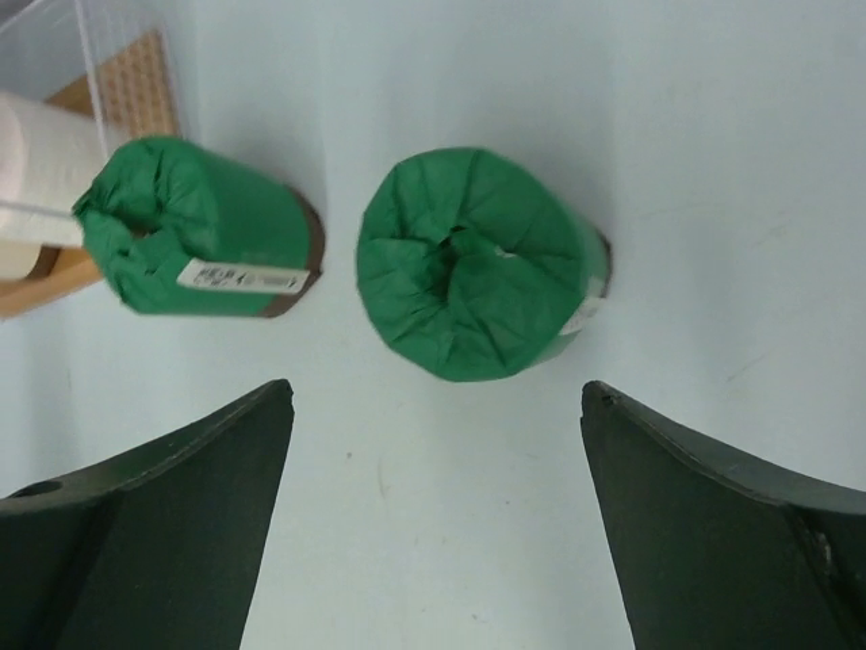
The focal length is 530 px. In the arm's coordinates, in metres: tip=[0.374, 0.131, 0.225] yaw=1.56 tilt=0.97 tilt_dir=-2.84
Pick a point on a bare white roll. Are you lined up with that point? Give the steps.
Bare white roll: pixel (52, 159)
Spot straight below the gripper: (528, 368)
Gap right in the picture ≈ -0.359 m
Gap up in the picture ≈ 0.148 m
Picture right, in the arm's axes = (cos(yaw), sin(yaw)) = (cos(1.56), sin(1.56)) = (0.011, 1.000)
Picture up, in the arm's axes = (-sin(yaw), cos(yaw)) = (-1.000, 0.011)
Move = gap right · picture right + gap up · picture up = -0.359 · (0.011, 1.000) + 0.148 · (-1.000, 0.011) = (-0.152, -0.357) m
Target = tip + move = (0.374, 0.131) + (-0.152, -0.357) = (0.222, -0.226) m
Length of the move = √((-0.152)² + (-0.357)²) = 0.388 m
Lined up (within 0.02 m)? 0.388 ≥ 0.02, so no
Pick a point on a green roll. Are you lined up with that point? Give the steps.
Green roll: pixel (482, 276)
Spot straight below the gripper: (528, 368)
Gap right in the picture ≈ -0.017 m
Gap up in the picture ≈ 0.041 m
Picture right, in the arm's axes = (cos(yaw), sin(yaw)) = (cos(1.56), sin(1.56)) = (0.011, 1.000)
Picture up, in the arm's axes = (-sin(yaw), cos(yaw)) = (-1.000, 0.011)
Move = gap right · picture right + gap up · picture up = -0.017 · (0.011, 1.000) + 0.041 · (-1.000, 0.011) = (-0.041, -0.017) m
Target = tip + move = (0.374, 0.131) + (-0.041, -0.017) = (0.333, 0.114) m
Length of the move = √((-0.041)² + (-0.017)²) = 0.044 m
Lined up (within 0.02 m)? 0.044 ≥ 0.02, so no
